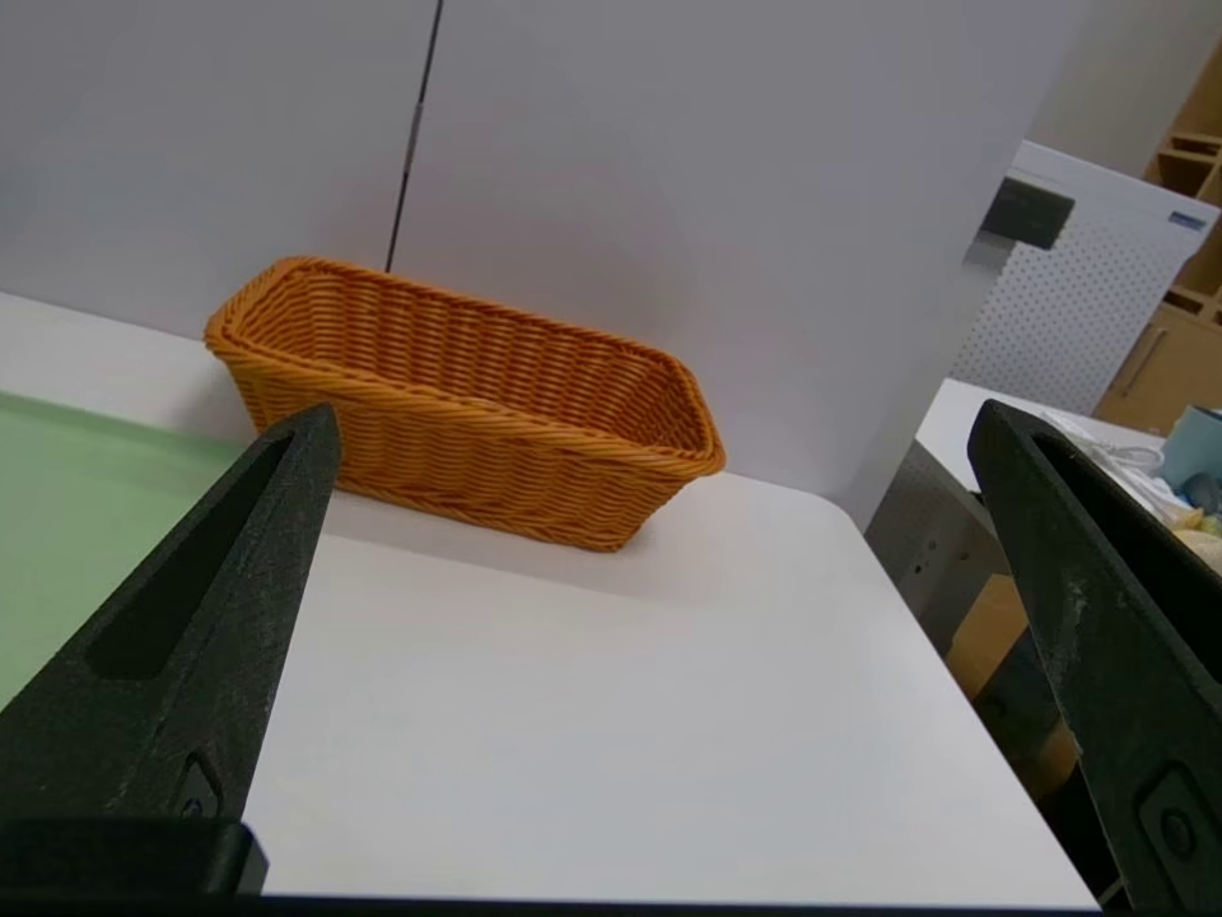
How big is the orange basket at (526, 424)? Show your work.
True span: about 27.1 cm
Edges: (205, 338), (707, 474)
Apparent span = sqrt((707 - 205)^2 + (474 - 338)^2) = 520 px
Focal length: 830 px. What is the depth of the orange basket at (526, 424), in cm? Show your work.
Depth = focal length * true span / apparent span = 830 * 27.1 / 520 = 43.3 cm
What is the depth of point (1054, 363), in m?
1.428
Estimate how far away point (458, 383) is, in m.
0.602
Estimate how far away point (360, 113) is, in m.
0.543
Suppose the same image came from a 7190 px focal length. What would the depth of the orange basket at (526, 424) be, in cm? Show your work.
Depth = focal length * true span / apparent span = 7190 * 27.1 / 520 = 374.7 cm
